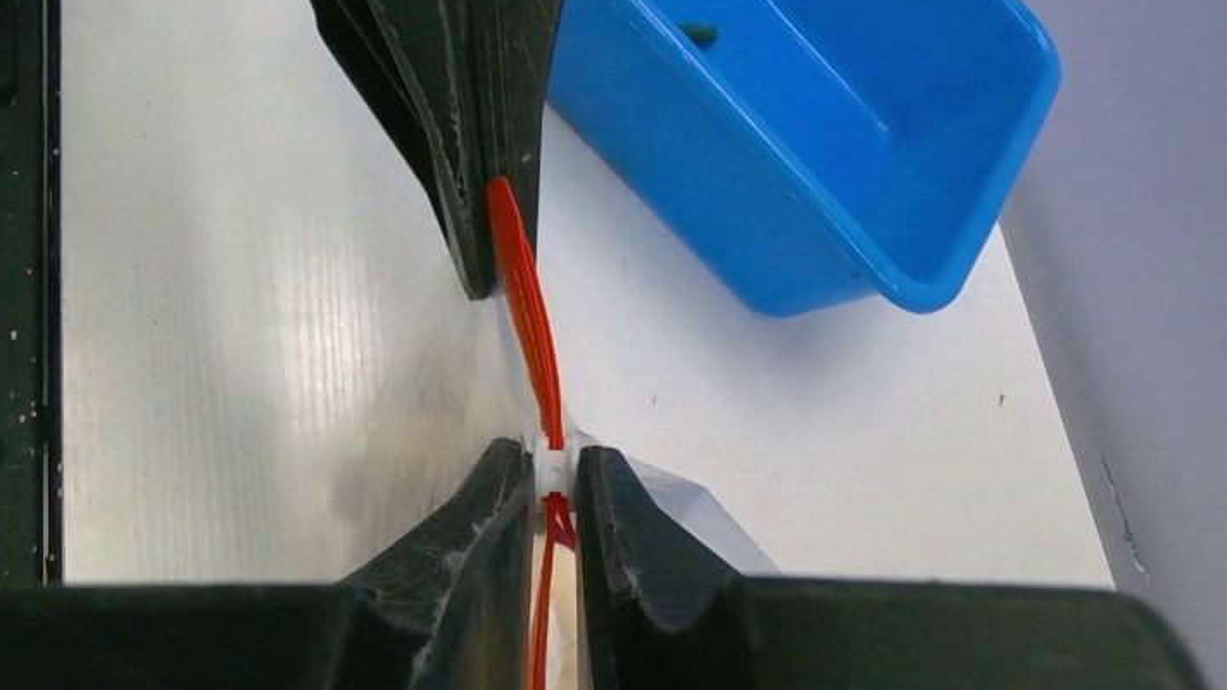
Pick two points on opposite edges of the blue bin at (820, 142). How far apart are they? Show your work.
True size ≈ 29.9 cm
Opposite edges: (580, 134), (1036, 134)
Size in the image = 1036 - 580 = 456 px
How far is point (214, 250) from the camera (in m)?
0.365
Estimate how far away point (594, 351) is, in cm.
44.0
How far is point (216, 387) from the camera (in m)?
0.348
